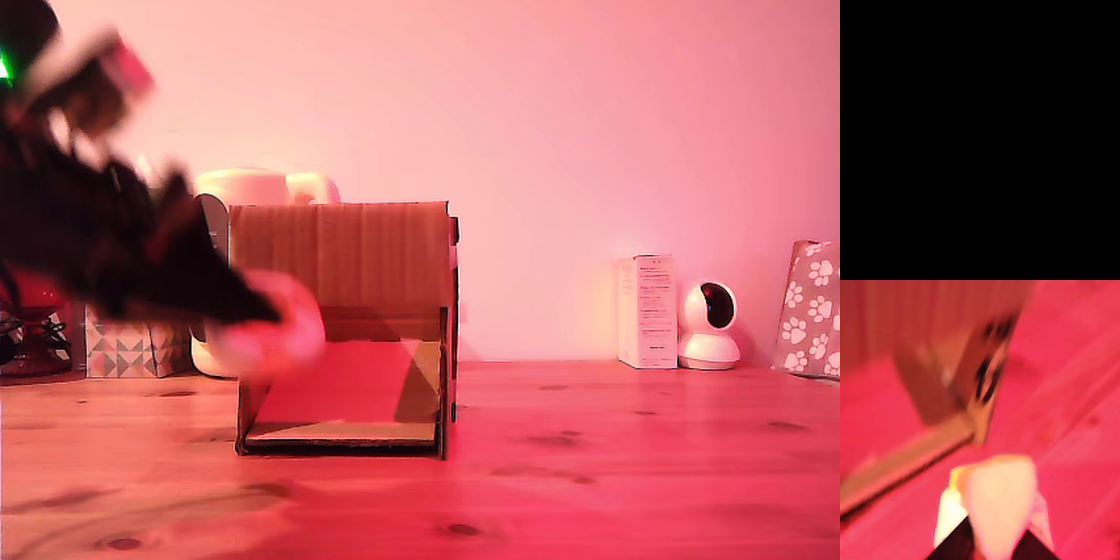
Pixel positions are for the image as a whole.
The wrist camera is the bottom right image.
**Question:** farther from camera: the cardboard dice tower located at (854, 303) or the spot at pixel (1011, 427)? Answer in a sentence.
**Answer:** Measured from the camera, the farther of the cardboard dice tower located at (854, 303) and the spot at pixel (1011, 427) is the spot at pixel (1011, 427).

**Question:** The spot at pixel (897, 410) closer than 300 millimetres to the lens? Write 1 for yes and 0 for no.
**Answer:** 1

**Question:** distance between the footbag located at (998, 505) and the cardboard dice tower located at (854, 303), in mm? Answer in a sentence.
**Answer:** The distance from the footbag located at (998, 505) to the cardboard dice tower located at (854, 303) is 81 millimetres.

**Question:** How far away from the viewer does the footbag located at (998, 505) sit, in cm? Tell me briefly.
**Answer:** The depth of the footbag located at (998, 505) is 10.1 centimetres.

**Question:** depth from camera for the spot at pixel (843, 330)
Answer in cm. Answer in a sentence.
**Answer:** The spot at pixel (843, 330) is at a depth of 13.5 centimetres.

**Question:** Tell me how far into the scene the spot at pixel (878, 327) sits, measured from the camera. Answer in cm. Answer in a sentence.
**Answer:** The estimated depth of the spot at pixel (878, 327) from the camera is 14.5 centimetres.

